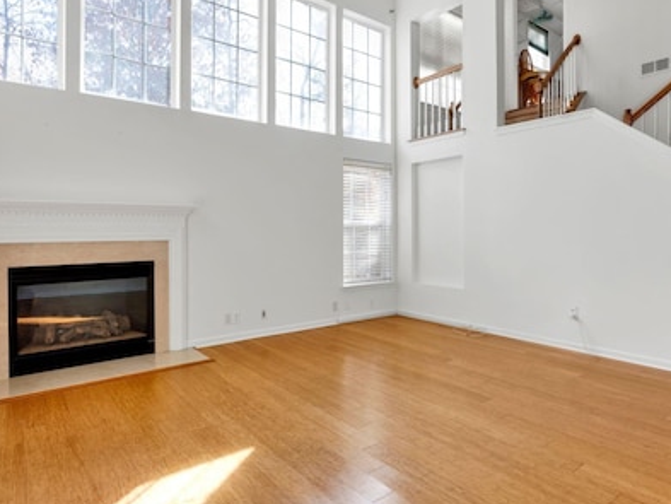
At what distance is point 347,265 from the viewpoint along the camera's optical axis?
6411 millimetres

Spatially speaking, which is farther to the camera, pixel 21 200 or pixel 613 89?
pixel 613 89

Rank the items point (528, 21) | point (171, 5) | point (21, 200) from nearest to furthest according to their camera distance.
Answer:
point (21, 200), point (171, 5), point (528, 21)

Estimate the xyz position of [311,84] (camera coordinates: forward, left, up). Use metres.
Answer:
(5.96, 0.32, 2.29)

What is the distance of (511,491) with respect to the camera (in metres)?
2.30

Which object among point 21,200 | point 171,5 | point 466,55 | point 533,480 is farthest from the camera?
point 466,55

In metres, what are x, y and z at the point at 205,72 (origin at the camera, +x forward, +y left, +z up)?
(5.02, 1.48, 2.06)

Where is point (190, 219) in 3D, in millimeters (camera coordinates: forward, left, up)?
(4907, 1574, 372)

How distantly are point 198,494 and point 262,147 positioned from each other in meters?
3.95

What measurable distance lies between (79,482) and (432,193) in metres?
5.24

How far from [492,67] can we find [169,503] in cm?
536

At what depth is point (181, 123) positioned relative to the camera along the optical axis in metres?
4.77

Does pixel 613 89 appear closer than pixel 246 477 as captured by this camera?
No

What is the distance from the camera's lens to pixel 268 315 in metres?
5.55

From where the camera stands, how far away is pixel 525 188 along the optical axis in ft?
16.9

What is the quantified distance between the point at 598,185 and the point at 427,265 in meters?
2.58

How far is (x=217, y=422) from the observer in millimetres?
3143

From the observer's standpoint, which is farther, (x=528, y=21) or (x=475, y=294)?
(x=528, y=21)

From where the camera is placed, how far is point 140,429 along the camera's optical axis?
3.06 m

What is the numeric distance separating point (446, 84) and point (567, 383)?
4.32 meters

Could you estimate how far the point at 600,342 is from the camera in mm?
4613

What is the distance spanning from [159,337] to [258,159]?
2273mm

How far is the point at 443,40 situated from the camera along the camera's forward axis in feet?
26.0
